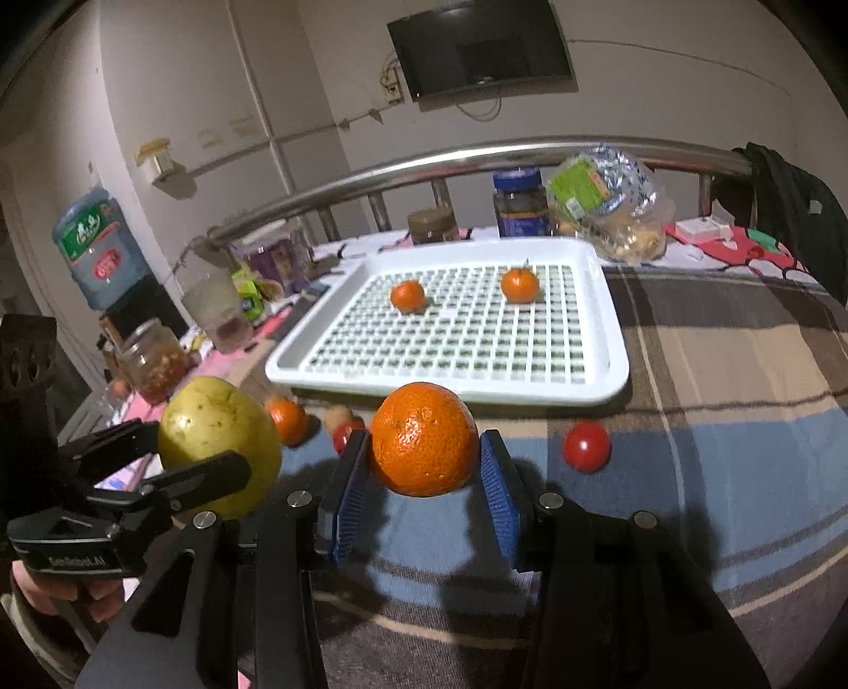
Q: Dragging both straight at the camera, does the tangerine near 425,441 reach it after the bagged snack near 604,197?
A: No
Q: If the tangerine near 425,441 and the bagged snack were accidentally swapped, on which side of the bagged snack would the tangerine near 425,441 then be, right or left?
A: Right
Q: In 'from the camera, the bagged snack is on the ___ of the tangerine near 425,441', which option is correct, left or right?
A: Right
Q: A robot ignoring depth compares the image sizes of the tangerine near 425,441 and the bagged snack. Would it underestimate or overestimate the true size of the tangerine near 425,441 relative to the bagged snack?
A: Overestimate
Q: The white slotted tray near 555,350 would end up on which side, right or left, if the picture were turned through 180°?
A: Left
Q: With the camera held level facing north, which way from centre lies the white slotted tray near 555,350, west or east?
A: East
